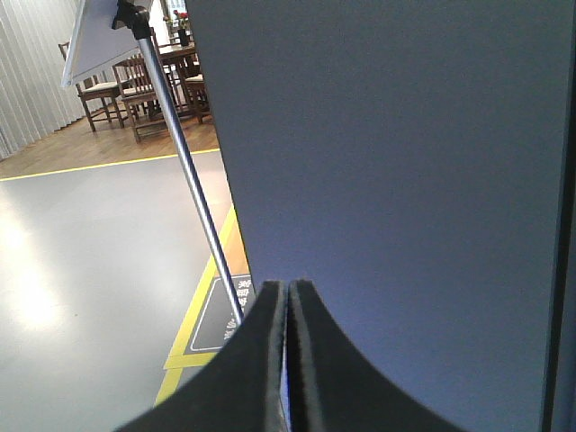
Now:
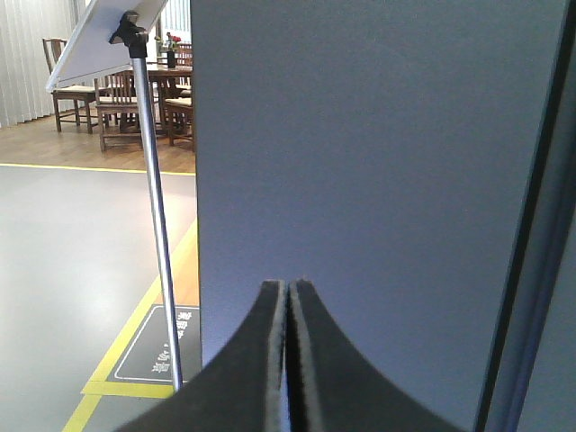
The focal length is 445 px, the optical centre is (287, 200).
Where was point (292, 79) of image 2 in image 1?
[294, 22]
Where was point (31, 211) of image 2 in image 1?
[84, 211]
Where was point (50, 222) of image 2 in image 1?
[105, 218]
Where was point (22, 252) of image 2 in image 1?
[85, 250]
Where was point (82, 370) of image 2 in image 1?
[160, 348]
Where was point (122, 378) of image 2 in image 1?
[198, 349]
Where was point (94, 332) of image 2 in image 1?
[164, 312]
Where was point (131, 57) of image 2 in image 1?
[137, 39]
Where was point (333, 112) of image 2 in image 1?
[344, 48]
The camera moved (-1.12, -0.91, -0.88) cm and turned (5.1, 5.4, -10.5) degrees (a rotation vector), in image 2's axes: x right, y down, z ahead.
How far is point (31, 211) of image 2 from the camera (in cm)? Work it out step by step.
Match in image 1: (84, 211)
Lens distortion: small
Without the rotation = (84, 211) rotated by (-5.1, -5.4, 10.5) degrees = (28, 209)
Parallax in x = 28 − 31 = -3 px, too small to triangulate
Depth by eye ≈ 289.8 cm
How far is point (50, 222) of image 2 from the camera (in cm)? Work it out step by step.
Match in image 1: (105, 218)
Lens distortion: small
Without the rotation = (105, 218) rotated by (-5.1, -5.4, 10.5) degrees = (49, 220)
Parallax in y = 220 − 222 = -2 px, too small to triangulate
Depth by eye ≈ 272.9 cm
